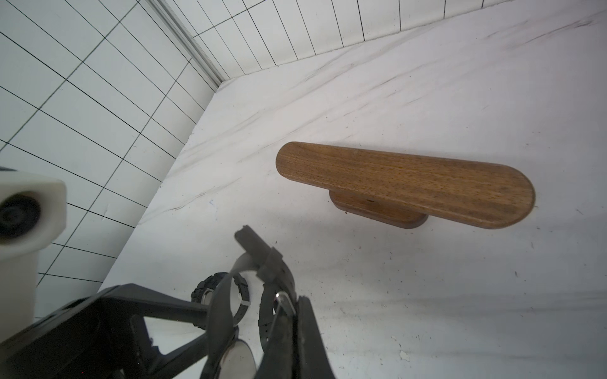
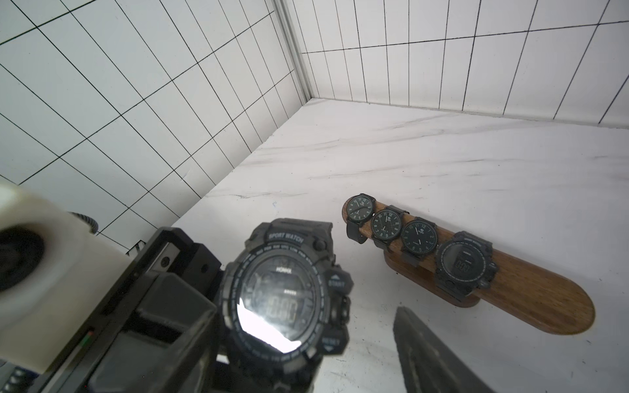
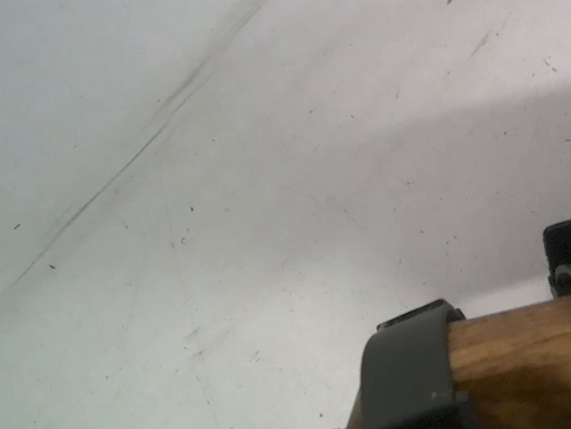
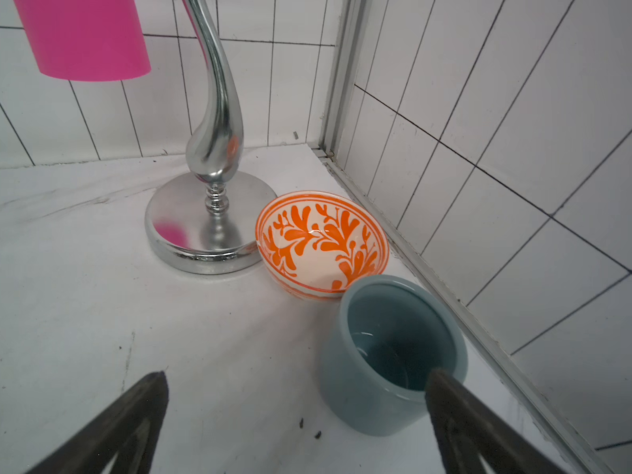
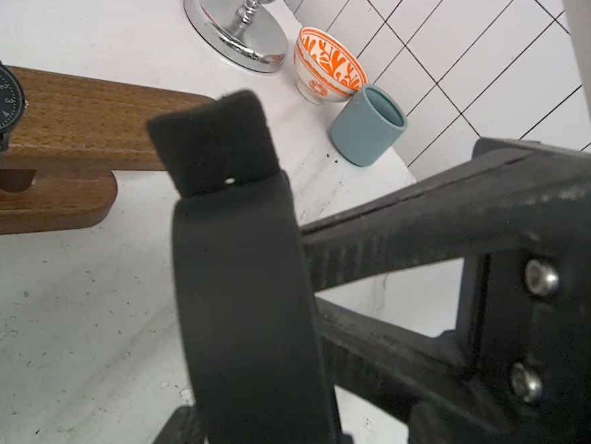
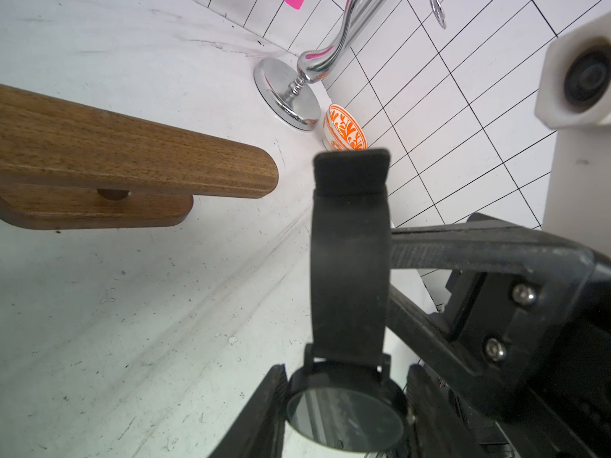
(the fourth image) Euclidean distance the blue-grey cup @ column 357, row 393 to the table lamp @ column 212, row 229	19.8cm
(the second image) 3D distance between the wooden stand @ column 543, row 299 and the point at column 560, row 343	9.0cm
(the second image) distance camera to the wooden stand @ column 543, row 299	20.2cm
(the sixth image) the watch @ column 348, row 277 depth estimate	7.1cm
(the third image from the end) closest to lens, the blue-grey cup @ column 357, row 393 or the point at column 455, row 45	The blue-grey cup @ column 357, row 393
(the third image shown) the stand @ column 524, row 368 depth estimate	7.5cm
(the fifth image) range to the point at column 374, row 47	74.1cm
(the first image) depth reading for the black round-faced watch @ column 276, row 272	9.1cm
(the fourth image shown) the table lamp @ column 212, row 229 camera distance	27.2cm
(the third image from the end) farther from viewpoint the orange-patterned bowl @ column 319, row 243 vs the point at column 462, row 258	The point at column 462, row 258
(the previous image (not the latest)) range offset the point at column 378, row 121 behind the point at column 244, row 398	45.1cm
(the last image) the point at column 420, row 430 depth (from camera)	7.2cm
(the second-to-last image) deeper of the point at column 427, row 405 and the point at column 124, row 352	The point at column 124, row 352
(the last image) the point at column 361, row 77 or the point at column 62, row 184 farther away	The point at column 361, row 77
